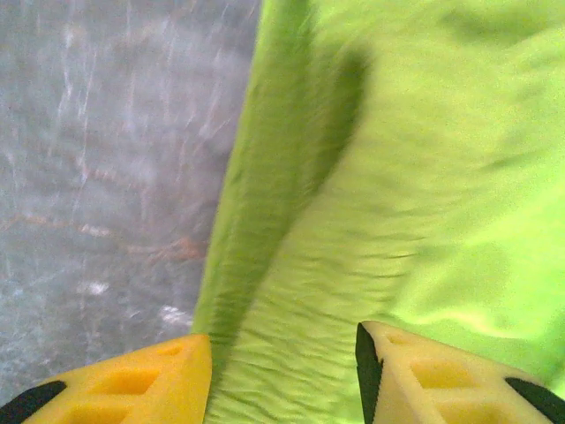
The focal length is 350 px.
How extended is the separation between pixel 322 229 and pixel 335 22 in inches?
3.71

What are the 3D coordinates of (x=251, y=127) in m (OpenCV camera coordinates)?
(-0.013, -0.040, 0.162)

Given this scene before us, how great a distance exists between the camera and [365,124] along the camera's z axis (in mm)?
160

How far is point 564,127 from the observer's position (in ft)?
0.54

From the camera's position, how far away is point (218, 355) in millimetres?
172

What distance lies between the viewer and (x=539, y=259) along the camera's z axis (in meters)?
0.17

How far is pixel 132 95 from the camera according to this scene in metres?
0.16

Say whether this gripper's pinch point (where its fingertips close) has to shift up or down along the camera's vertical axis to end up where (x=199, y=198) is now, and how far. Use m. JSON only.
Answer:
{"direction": "up", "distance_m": 0.042}

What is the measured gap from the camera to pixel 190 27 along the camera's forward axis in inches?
6.07

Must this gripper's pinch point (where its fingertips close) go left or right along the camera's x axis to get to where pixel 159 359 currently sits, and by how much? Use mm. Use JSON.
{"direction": "left", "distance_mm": 27}

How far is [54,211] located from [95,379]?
12.0 cm

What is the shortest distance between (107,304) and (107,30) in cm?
12.6

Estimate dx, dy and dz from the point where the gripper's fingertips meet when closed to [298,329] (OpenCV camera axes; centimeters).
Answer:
(0.9, 2.2, 7.6)

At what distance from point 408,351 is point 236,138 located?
11.9 cm

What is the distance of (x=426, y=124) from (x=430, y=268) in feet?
0.23

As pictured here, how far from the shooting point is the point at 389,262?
0.550 ft

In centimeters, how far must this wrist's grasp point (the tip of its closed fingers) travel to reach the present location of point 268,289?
7.6

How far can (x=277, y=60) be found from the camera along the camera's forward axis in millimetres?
158

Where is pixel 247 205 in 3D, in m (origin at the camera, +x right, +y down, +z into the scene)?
(-0.015, -0.004, 0.166)

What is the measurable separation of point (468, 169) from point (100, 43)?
17.8cm

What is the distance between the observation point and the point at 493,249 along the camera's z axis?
0.570ft

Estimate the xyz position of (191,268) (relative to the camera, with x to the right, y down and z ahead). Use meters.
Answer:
(-0.042, 0.027, 0.169)
